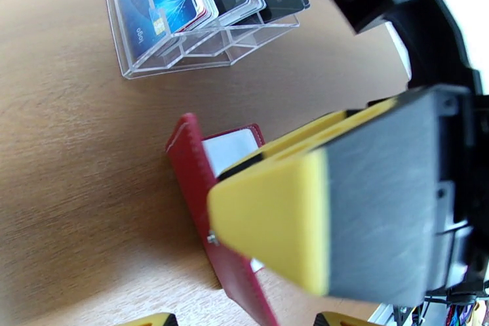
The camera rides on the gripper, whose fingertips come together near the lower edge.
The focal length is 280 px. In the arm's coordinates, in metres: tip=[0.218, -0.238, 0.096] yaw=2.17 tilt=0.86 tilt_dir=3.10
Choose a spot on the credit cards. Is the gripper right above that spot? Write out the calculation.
Credit cards: at (164, 8)
Spot straight below the gripper: (174, 283)
Offset right in the picture: about -0.036 m
Offset up in the picture: about 0.162 m
Picture right, in the arm's axes = (cos(yaw), sin(yaw)) = (cos(2.17), sin(2.17)) = (-0.564, 0.826)
Picture up, in the arm's axes = (-sin(yaw), cos(yaw)) = (-0.826, -0.564)
Move = offset right * picture right + offset up * picture up = -0.036 * (-0.564, 0.826) + 0.162 * (-0.826, -0.564) = (-0.114, -0.121) m
Target = tip + move = (0.218, -0.238) + (-0.114, -0.121) = (0.104, -0.359) m
Distance to move = sqrt((-0.114)^2 + (-0.121)^2) = 0.166 m
Lined up (within 0.02 m)? 0.166 >= 0.02, so no
